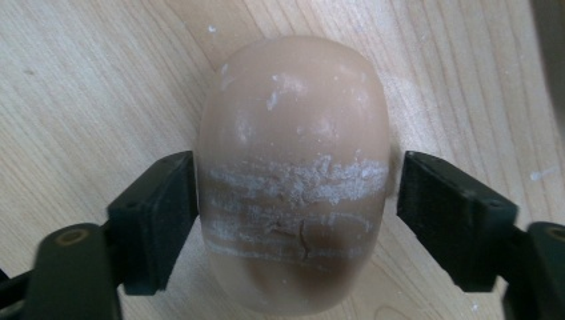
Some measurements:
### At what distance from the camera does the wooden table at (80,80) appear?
0.097 m

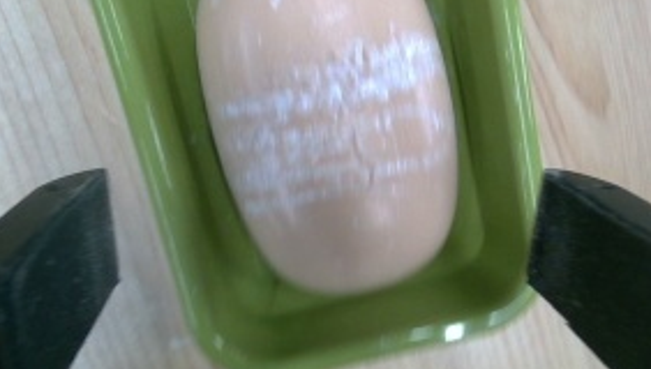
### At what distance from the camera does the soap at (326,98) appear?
0.107 m

